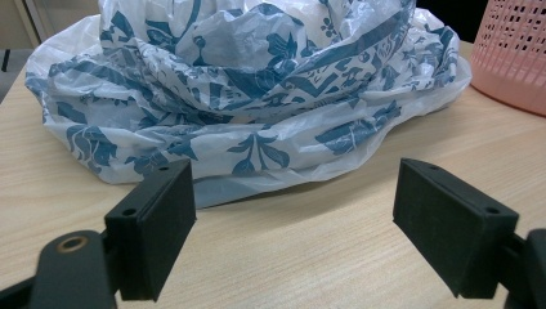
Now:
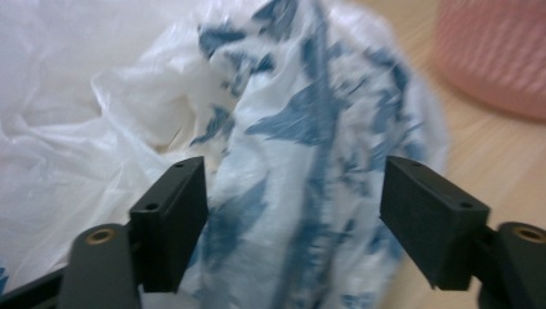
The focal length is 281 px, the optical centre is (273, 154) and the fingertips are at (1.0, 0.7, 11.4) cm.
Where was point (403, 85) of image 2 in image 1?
[447, 43]
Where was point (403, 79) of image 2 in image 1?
[449, 36]
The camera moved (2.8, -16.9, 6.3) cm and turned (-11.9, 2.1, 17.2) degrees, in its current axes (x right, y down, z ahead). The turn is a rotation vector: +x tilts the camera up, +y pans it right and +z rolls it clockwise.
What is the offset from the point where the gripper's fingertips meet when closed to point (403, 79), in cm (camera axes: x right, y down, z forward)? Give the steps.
In image 1: (449, 36)
Lens distortion: small
Without the rotation = (449, 36) rotated by (11.9, -2.1, -17.2) degrees = (402, -90)
Disparity in y = -90 - 79 = -169 px
Pixels from centre = -90 - 154 = -244 px
Depth = (focal length × move down - pixels from centre × move ahead) / disparity = (281 × (-16.9) - (-244) × 6.3) / (-169) = (-4748.9 - (-1537.2)) / (-169) = -3211.7 / (-169) = 19.0 cm
Right of the camera ≈ 8.9 cm
Down from the camera ≈ -5.2 cm
From the fingertips = (right, down, depth) - fingertips = (8.9, -5.2, 19.0) - (1.0, 0.7, 11.4) = (7.9, -5.9, 7.6) cm
Would closing now pinch that exact spot? no
